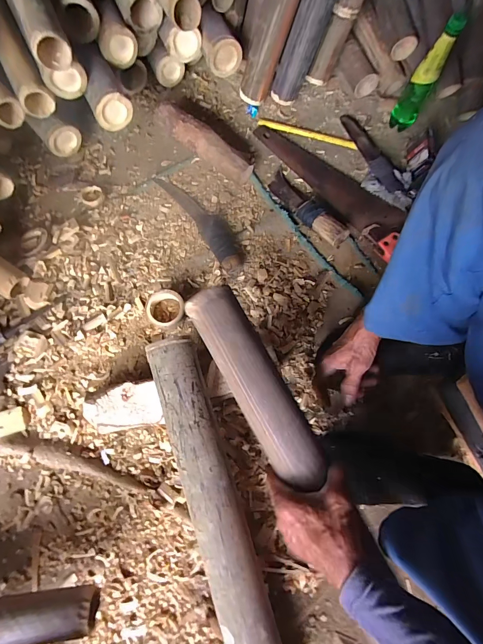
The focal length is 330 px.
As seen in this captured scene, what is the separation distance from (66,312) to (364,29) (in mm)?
932

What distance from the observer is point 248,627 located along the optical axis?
43.0 cm

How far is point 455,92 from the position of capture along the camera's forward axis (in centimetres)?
77.9

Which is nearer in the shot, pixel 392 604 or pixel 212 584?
pixel 392 604

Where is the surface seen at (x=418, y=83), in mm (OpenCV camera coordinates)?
(375, -503, 696)

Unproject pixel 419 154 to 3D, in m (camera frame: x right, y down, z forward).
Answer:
(0.391, -0.368, 0.724)

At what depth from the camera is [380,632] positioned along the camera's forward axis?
31.6cm

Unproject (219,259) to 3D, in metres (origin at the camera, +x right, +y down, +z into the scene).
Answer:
(-0.044, -0.128, 0.668)

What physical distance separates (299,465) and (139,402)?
0.908 feet

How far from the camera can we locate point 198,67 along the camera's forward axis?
0.841 m

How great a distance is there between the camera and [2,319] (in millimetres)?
625

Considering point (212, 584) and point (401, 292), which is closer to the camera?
point (401, 292)

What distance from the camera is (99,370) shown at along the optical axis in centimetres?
60.8

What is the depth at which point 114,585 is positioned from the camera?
0.505m

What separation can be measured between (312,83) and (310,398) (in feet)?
2.511

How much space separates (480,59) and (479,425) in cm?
85.6

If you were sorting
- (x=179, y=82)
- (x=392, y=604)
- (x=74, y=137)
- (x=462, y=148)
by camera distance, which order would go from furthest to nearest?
(x=179, y=82) → (x=74, y=137) → (x=392, y=604) → (x=462, y=148)

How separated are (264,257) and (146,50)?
0.580 m

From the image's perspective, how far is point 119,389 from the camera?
1.775 feet

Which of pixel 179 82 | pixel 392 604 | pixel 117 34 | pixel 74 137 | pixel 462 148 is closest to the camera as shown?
pixel 462 148

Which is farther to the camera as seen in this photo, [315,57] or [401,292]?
[315,57]

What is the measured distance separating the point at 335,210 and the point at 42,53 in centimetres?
58.6

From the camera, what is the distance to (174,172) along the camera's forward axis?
74.8 cm
